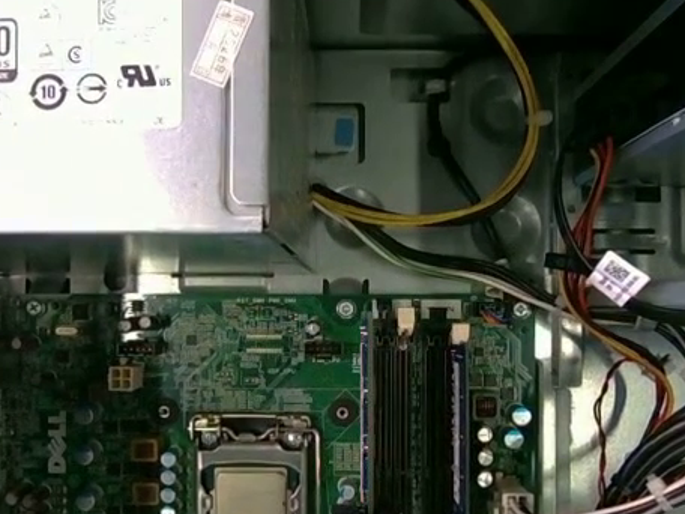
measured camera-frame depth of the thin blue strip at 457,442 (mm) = 230
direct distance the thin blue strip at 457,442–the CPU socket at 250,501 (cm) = 9
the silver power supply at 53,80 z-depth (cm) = 11
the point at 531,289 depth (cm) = 24
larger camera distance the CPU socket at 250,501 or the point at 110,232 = CPU socket at 250,501
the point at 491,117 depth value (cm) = 26
